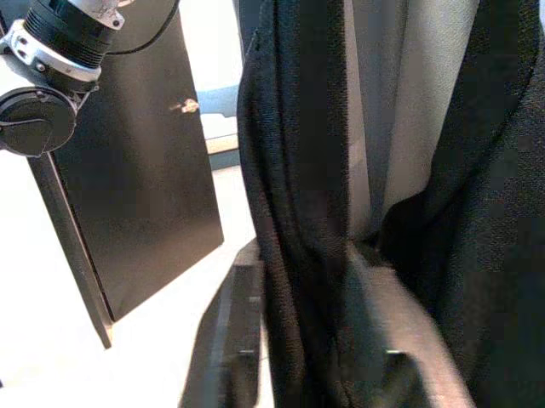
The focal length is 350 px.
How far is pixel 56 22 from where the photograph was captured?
25.8cm

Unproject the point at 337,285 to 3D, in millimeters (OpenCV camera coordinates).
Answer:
(17, 21, 87)

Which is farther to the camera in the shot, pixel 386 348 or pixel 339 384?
pixel 339 384

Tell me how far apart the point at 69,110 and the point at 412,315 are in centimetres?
31.2

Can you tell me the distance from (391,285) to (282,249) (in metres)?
0.029

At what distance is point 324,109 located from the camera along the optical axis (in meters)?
0.078

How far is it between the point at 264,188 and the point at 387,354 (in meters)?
0.046

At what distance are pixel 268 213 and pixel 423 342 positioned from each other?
4.4 centimetres

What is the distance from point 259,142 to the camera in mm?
85

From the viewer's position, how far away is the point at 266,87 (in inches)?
3.09

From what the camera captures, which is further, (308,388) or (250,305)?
(308,388)

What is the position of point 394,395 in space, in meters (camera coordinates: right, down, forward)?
(0.023, 0.037, 0.065)

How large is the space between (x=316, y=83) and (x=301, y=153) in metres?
0.016

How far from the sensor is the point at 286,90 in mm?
77

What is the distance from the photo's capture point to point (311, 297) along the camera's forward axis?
0.300ft

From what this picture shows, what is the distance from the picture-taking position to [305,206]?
0.085m

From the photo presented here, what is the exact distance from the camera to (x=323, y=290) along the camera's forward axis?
0.294ft

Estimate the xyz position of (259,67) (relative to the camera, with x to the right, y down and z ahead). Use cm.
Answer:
(-0.3, -3.1, 7.8)

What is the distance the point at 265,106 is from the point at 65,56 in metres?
0.267

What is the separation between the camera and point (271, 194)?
3.40 inches
